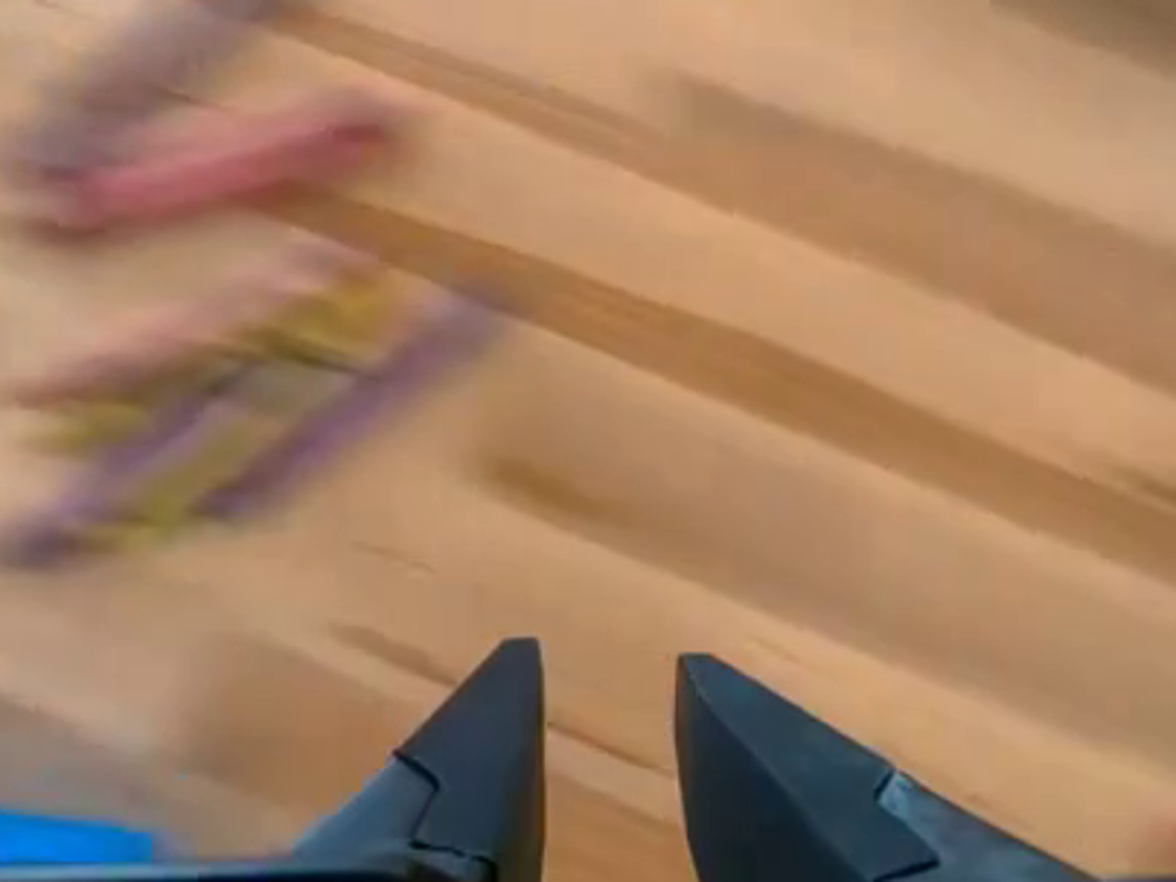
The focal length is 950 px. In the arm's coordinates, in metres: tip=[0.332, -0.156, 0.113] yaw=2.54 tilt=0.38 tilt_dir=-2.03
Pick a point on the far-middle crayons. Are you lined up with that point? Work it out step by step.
Far-middle crayons: at (202, 379)
Spot straight below the gripper: (614, 611)
Gap right in the picture ≈ -0.099 m
Gap up in the picture ≈ 0.056 m
Picture right, in the arm's axes = (cos(yaw), sin(yaw)) = (cos(2.54), sin(2.54)) = (-0.824, 0.566)
Picture up, in the arm's axes = (-sin(yaw), cos(yaw)) = (-0.566, -0.824)
Move = gap right × picture right + gap up × picture up = -0.099 × (-0.824, 0.566) + 0.056 × (-0.566, -0.824) = (0.050, -0.102) m
New position = tip + move = (0.332, -0.156) + (0.050, -0.102) = (0.382, -0.258) m
Distance to move = √(0.050² + (-0.102)²) = 0.114 m
Lined up (within 0.02 m)? 0.114 ≥ 0.02, so no
